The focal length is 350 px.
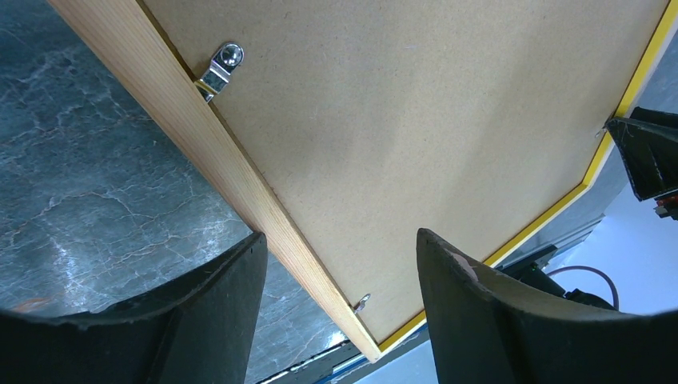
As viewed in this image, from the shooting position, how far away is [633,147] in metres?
0.307

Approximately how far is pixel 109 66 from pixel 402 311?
1.029 feet

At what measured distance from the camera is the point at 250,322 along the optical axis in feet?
0.394

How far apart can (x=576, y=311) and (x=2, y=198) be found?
0.508 feet

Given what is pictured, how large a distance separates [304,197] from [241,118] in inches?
2.16

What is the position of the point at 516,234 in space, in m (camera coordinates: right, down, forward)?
(0.195, 0.046, 0.392)

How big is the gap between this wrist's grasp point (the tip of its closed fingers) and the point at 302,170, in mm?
35

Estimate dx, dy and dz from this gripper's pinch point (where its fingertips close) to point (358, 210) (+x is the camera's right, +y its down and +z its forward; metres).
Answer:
(0.010, -0.008, 0.051)

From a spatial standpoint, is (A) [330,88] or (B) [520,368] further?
(A) [330,88]

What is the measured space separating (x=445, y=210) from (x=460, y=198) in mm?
15

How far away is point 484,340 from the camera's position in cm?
7.6

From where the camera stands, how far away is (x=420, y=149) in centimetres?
19.6

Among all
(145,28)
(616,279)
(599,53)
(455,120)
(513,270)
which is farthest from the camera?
(616,279)

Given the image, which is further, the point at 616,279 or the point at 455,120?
the point at 616,279

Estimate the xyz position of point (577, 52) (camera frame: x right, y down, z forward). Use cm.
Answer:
(15.2, -9.2, 22.3)

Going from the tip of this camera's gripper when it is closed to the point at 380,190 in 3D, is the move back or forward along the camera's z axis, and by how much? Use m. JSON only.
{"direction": "forward", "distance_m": 0.050}

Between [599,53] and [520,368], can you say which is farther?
[599,53]

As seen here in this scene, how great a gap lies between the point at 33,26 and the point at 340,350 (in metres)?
0.332

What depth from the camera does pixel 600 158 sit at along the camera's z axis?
14.63 inches

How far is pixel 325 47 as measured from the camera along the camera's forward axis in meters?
0.127

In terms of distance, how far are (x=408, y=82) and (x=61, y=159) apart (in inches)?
5.36

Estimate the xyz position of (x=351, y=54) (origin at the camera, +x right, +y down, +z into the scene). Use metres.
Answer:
(0.003, -0.054, 0.135)

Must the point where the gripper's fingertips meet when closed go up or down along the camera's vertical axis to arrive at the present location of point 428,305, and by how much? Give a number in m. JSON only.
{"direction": "down", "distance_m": 0.021}

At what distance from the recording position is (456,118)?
7.73 inches

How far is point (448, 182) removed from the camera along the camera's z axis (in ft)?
0.774

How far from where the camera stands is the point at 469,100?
0.632 ft

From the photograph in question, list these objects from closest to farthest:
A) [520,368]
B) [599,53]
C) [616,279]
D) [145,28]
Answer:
[520,368] < [145,28] < [599,53] < [616,279]
